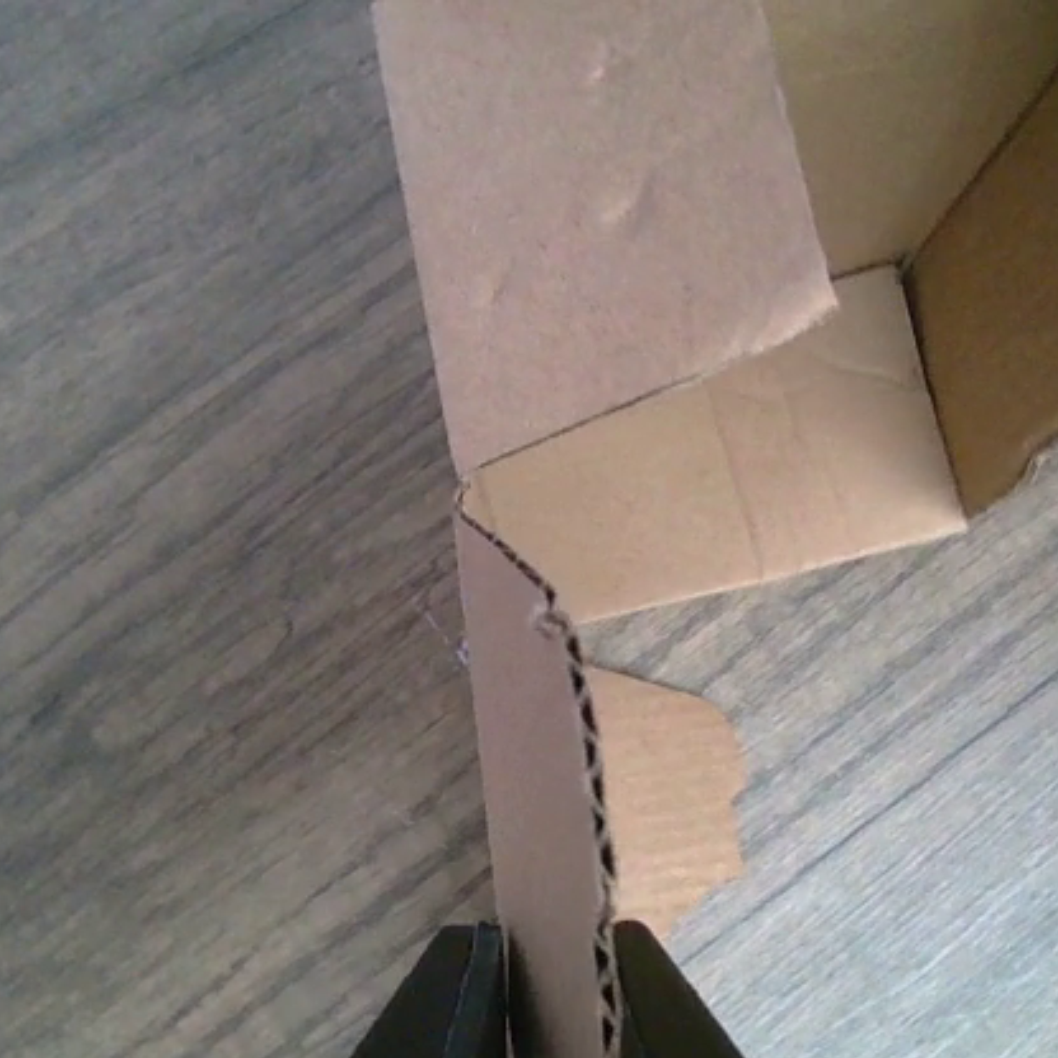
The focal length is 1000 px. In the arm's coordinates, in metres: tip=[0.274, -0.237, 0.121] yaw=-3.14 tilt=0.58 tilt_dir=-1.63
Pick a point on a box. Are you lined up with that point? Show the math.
Box: at (779, 273)
Spot straight below the gripper: (545, 982)
Offset right in the picture ≈ 0.020 m
Offset up in the picture ≈ 0.063 m
Picture right, in the arm's axes = (cos(yaw), sin(yaw)) = (cos(-3.14), sin(-3.14)) = (-1.000, -0.002)
Picture up, in the arm's axes = (-sin(yaw), cos(yaw)) = (0.002, -1.000)
Move = offset right * picture right + offset up * picture up = 0.020 * (-1.000, -0.002) + 0.063 * (0.002, -1.000) = (-0.020, -0.063) m
New position = tip + move = (0.274, -0.237) + (-0.020, -0.063) = (0.254, -0.300) m
Distance to move = sqrt((-0.020)^2 + (-0.063)^2) = 0.066 m
Lined up (within 0.02 m)? 0.066 >= 0.02, so no
